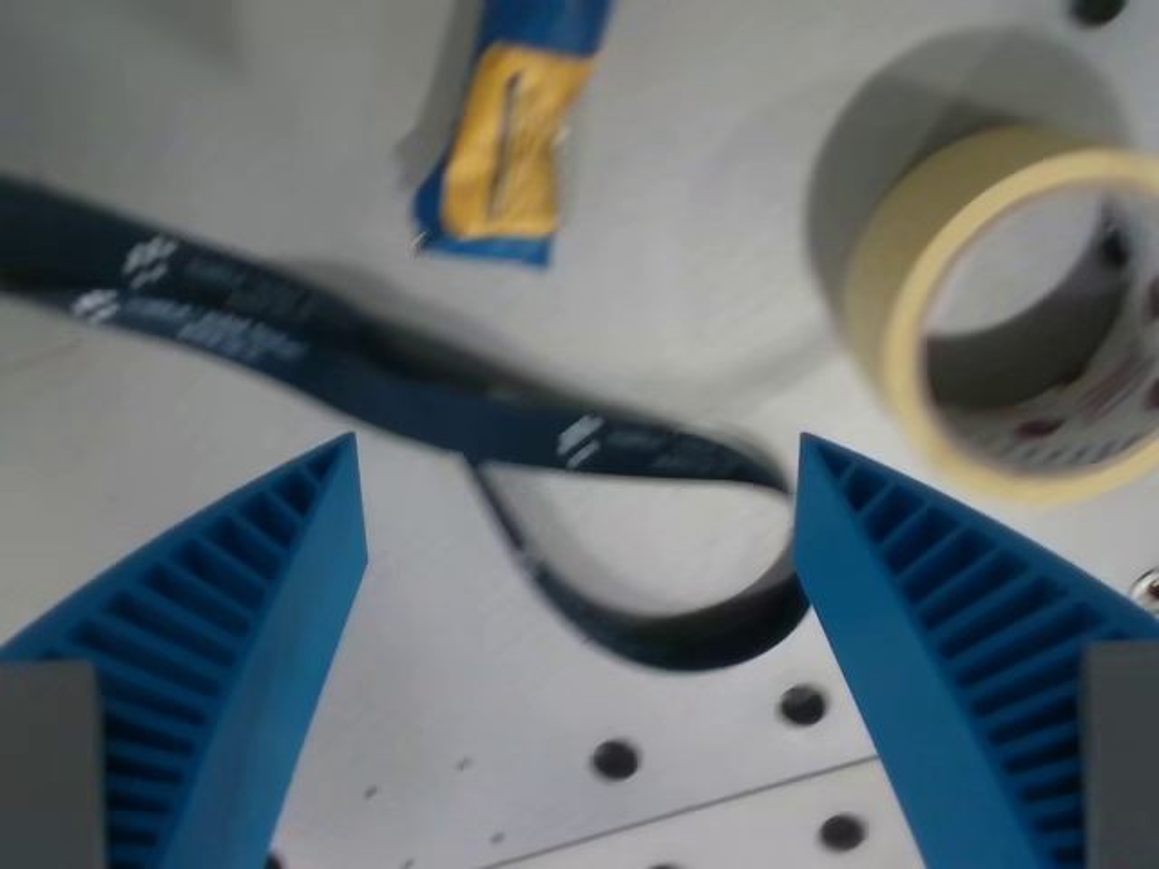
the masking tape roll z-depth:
319 millimetres
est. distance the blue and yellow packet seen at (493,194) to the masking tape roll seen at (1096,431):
185 millimetres
